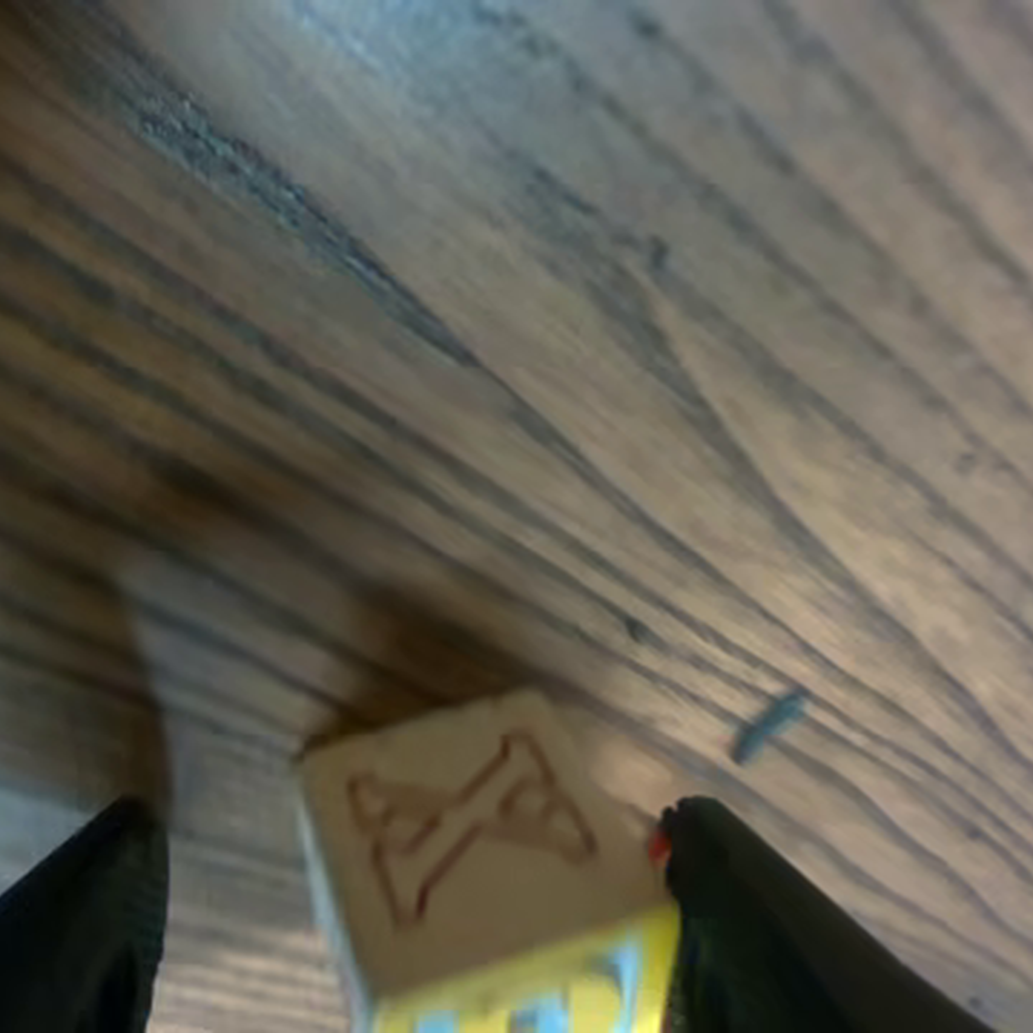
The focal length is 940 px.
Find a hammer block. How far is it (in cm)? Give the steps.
Position in the image: (494, 908)
Opposite edges: (326, 927), (643, 848)
Size in the image = √((643 - 326)² + (927 - 848)²) = 327 px
Physical size ≈ 2.9 cm
Depth = focal length × physical size / size in the image = 940 × 2.9 / 327 = 8.3 cm
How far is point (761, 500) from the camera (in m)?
0.103
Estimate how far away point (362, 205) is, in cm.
7.3
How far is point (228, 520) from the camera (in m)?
0.083
